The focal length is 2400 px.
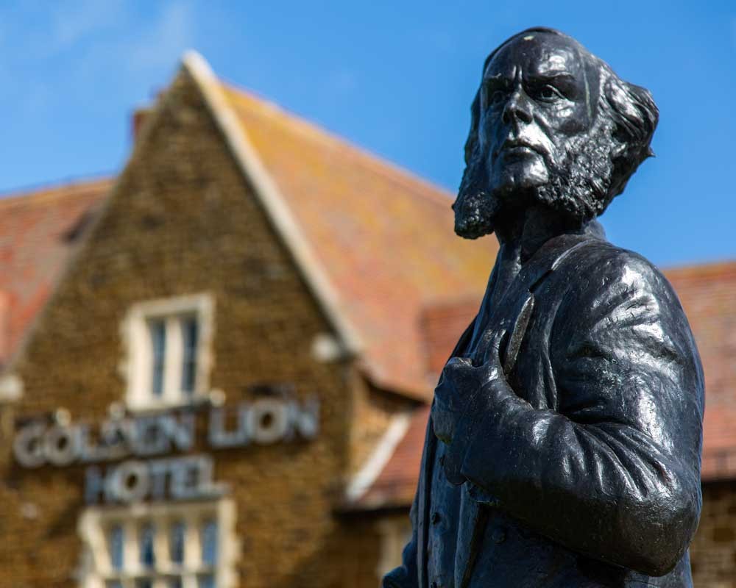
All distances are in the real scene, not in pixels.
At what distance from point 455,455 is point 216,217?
27.3m

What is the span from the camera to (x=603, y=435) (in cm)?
446

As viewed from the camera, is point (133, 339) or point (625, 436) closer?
point (625, 436)

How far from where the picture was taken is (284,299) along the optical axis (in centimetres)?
3046

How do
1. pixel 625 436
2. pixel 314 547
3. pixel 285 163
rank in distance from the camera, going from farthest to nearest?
pixel 285 163
pixel 314 547
pixel 625 436

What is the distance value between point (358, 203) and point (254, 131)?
2051 millimetres

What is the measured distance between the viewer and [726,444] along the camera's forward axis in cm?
2572

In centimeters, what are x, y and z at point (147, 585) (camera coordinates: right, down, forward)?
(-275, 364, 2993)

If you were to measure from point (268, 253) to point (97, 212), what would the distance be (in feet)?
26.5

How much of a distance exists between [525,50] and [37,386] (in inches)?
1104

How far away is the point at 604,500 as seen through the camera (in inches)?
171

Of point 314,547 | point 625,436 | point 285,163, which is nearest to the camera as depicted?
point 625,436

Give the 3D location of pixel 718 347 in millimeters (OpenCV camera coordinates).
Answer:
(4203, 640, 28801)

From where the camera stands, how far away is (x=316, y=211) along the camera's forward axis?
3321 cm

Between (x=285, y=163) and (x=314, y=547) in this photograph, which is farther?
(x=285, y=163)

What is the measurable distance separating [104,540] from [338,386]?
12.9 ft

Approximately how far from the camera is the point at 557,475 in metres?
4.40

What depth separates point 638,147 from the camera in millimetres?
5226

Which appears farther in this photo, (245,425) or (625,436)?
(245,425)

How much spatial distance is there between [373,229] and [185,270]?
391 cm

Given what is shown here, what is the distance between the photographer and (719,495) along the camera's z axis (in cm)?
2557

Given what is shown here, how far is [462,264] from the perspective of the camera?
37663 millimetres

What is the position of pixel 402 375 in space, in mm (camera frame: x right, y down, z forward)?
(438, 1051, 30776)
